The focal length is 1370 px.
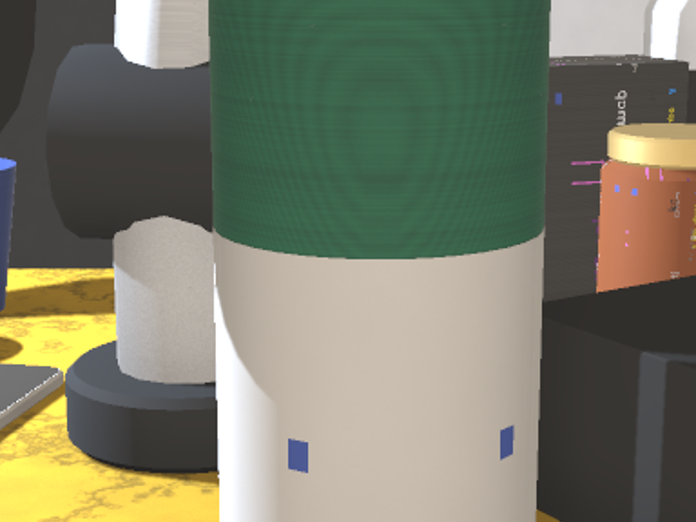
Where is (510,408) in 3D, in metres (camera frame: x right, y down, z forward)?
(0.041, 0.037, 0.347)

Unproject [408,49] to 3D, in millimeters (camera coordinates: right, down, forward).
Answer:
(14, -48, 312)

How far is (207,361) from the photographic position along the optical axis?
61.7cm

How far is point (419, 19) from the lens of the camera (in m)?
0.31

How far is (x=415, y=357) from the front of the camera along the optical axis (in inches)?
12.95

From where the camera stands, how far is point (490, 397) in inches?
13.40

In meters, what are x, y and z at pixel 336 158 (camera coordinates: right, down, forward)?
(-0.003, -0.024, 0.319)

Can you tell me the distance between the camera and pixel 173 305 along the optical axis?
609 mm

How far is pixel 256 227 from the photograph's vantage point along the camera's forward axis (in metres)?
0.33

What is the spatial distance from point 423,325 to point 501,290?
0.075 feet

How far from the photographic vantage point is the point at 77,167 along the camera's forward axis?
59.3 cm

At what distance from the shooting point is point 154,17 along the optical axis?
1.954 ft

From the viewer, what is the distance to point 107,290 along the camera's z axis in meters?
0.93
